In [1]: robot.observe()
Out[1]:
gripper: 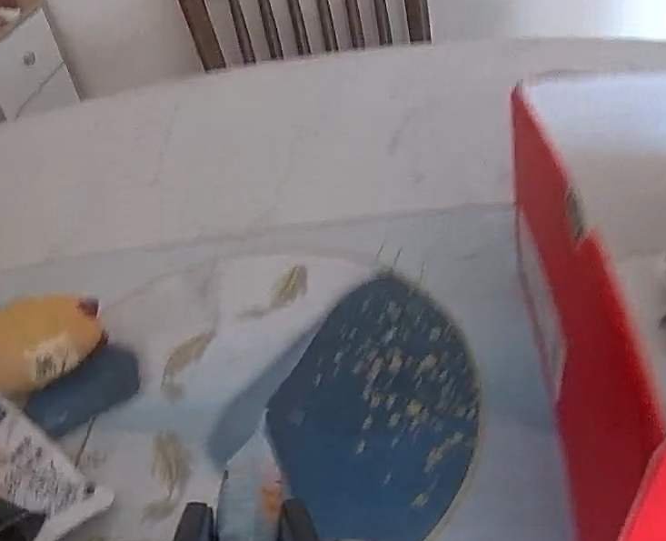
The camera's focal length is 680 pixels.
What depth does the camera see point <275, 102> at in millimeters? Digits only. 596
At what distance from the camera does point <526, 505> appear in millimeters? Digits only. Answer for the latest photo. 258
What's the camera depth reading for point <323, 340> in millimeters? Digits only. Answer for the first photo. 352
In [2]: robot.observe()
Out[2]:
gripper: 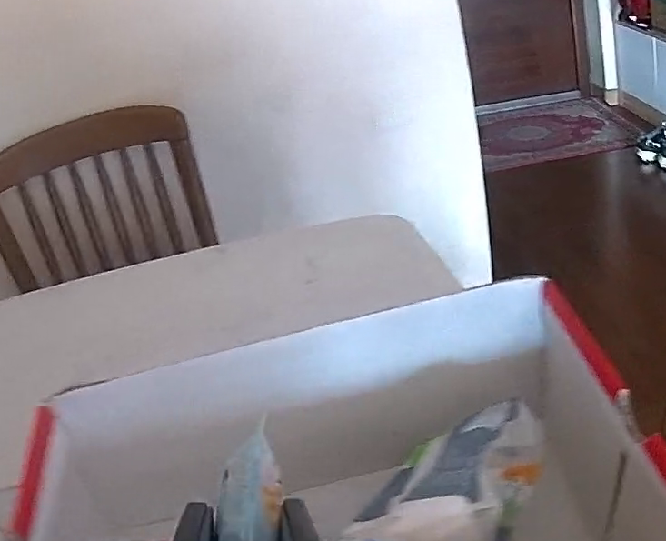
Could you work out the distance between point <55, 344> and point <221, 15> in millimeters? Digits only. 801
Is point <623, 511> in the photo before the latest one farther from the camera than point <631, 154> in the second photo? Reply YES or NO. NO
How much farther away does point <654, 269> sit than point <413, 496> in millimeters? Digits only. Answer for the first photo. 78
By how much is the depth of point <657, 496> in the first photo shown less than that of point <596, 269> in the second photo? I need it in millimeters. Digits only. 1719
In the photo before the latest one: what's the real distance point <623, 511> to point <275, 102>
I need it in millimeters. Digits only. 494
